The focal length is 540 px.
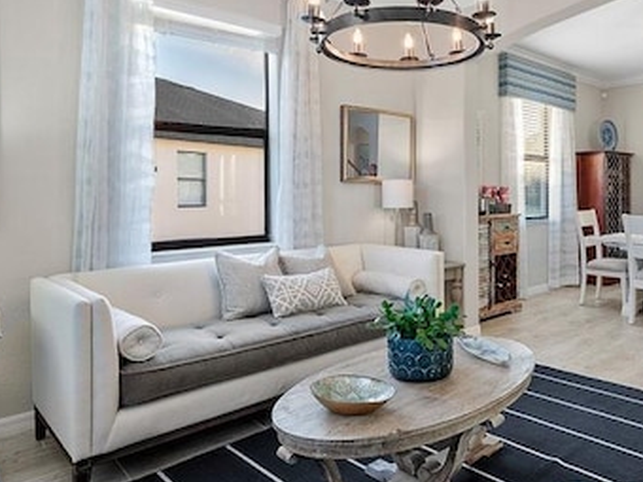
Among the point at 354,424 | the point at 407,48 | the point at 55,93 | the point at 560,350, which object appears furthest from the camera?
the point at 560,350

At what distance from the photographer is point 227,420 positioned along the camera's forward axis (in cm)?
274

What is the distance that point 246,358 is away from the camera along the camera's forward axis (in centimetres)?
276

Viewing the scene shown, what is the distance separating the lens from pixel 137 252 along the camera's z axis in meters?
3.39

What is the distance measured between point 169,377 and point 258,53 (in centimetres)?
244

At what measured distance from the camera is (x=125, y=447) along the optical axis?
8.11 feet

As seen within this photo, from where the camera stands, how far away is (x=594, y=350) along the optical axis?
12.4 ft

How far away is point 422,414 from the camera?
1.79 meters

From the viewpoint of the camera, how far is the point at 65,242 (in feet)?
10.7

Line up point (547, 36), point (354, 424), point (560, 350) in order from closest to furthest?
point (354, 424), point (560, 350), point (547, 36)

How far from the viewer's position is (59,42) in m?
3.16

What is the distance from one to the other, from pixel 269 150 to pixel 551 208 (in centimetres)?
376

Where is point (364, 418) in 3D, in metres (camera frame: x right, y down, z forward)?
(0.15, 0.58, 1.81)

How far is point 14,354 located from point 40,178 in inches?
36.0

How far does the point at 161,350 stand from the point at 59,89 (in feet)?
5.15

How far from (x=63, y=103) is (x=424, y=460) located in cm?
262

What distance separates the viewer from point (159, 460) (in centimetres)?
270

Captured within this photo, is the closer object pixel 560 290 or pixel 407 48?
pixel 407 48

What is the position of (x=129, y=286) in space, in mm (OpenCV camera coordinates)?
(-980, 231, 3149)

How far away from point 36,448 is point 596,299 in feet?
16.0

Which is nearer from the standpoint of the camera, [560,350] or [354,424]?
[354,424]

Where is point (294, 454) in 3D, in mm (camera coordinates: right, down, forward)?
(-70, 702, 1871)
